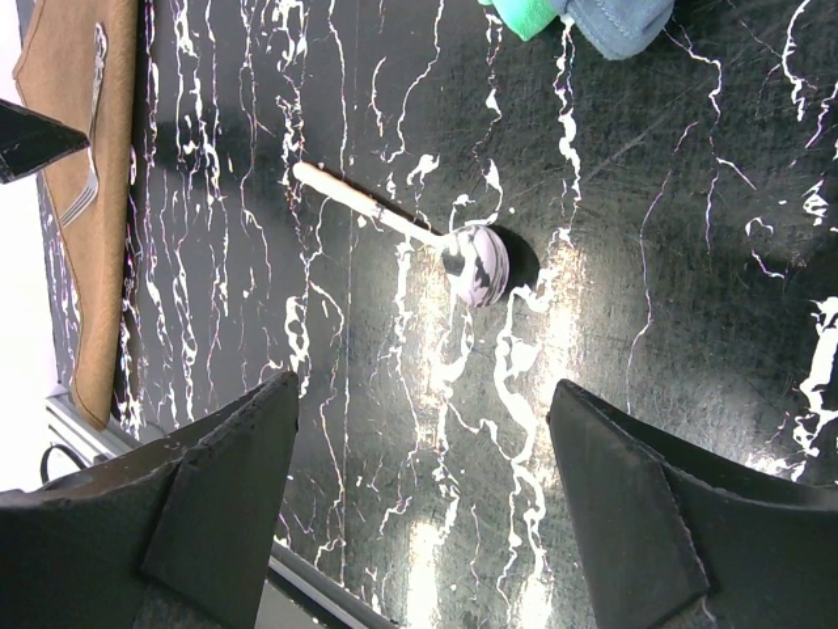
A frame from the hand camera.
From the fingertips, the distance to the spoon at pixel 475,256 comes to 100 millimetres.
